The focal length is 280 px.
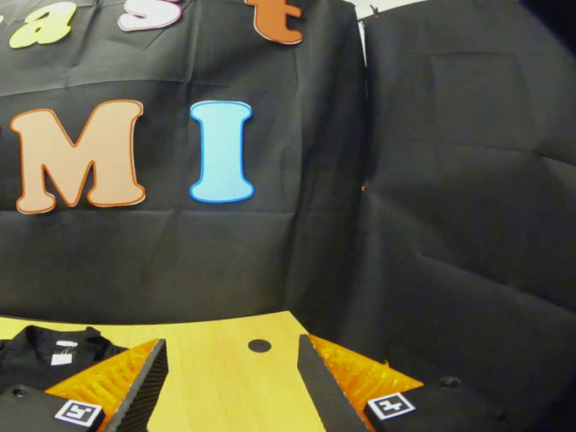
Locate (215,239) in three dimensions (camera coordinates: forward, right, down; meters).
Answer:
(0.657, -0.175, 0.063)

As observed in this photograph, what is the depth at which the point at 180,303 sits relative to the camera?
2.051ft

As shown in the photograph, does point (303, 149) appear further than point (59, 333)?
Yes

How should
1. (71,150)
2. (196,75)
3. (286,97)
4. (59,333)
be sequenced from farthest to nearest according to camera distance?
(286,97) > (196,75) > (71,150) > (59,333)

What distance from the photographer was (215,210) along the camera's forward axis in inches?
25.78

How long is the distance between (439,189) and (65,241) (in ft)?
3.214

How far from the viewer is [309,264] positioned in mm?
801

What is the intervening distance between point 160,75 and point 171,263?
1.781ft

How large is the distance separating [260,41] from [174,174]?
53.2 centimetres

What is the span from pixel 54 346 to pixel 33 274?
239mm

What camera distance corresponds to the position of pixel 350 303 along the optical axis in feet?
3.063

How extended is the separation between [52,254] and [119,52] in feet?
2.037

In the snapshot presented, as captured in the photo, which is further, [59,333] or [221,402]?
[59,333]

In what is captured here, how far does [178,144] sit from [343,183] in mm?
486

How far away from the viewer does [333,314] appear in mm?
905

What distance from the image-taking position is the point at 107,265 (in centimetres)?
54.7

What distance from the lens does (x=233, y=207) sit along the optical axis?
0.674 meters

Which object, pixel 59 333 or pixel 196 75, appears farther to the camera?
pixel 196 75

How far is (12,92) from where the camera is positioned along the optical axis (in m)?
0.383

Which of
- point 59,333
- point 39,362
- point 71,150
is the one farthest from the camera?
point 71,150

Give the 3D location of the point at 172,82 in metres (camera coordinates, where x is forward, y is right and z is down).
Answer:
(0.586, -0.260, -0.392)

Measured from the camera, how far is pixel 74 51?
1.490 feet

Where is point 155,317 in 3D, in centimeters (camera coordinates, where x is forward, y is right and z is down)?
(59.9, -32.5, 28.8)
